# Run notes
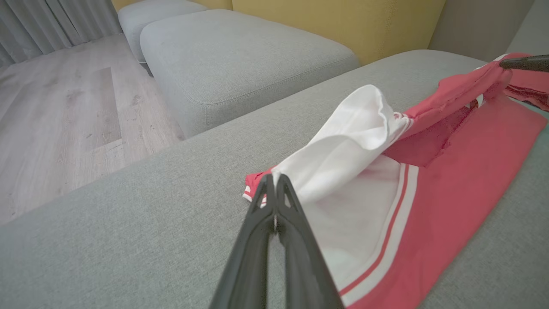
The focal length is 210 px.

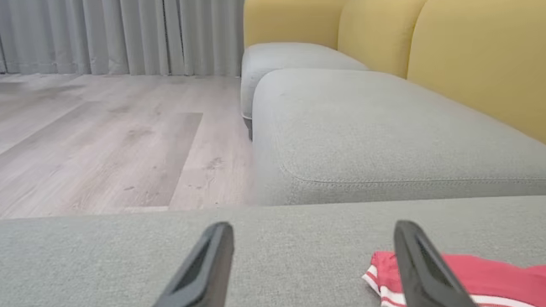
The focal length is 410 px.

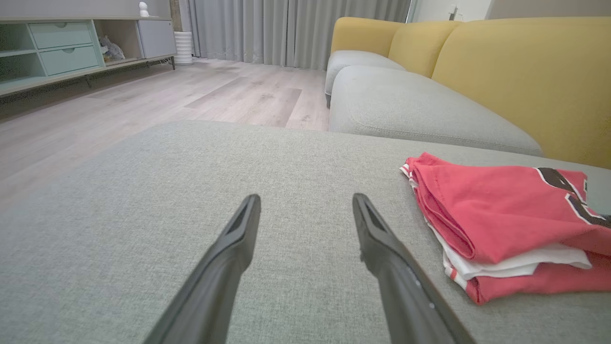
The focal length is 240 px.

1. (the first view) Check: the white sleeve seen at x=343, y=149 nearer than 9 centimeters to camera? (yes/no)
no
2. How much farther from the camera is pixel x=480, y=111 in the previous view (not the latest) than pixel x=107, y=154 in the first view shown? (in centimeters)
17.1
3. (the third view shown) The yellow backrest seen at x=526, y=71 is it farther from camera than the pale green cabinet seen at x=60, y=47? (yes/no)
no
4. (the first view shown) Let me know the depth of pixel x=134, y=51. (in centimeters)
135.6
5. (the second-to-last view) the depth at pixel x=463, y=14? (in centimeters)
121.0
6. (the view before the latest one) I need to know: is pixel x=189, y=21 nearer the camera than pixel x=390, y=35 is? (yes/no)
no
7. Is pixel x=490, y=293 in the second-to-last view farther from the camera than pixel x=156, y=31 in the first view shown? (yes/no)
no
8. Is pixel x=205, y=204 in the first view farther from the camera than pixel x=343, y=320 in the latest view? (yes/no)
yes
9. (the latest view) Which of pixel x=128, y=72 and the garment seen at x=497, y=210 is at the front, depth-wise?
garment seen at x=497, y=210
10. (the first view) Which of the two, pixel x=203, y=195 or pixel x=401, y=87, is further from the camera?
pixel x=401, y=87
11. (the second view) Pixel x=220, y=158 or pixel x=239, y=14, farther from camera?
pixel x=239, y=14
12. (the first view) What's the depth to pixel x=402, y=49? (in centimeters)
66.5
